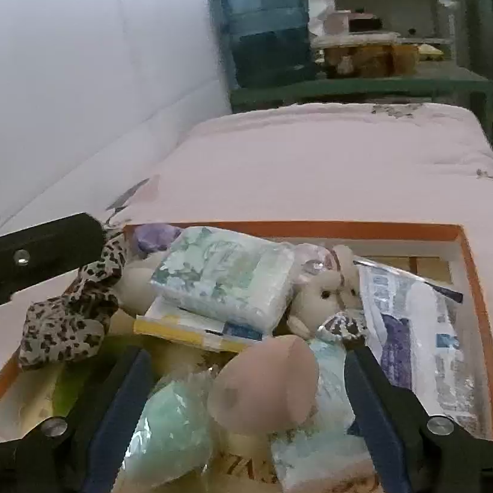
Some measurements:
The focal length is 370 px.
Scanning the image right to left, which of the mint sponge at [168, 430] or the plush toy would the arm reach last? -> the mint sponge
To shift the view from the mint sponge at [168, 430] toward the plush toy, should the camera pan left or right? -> right
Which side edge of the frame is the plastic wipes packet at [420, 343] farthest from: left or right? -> left
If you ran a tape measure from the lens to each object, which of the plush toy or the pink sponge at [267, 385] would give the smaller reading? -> the pink sponge
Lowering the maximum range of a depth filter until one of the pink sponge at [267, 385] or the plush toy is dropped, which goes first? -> the plush toy
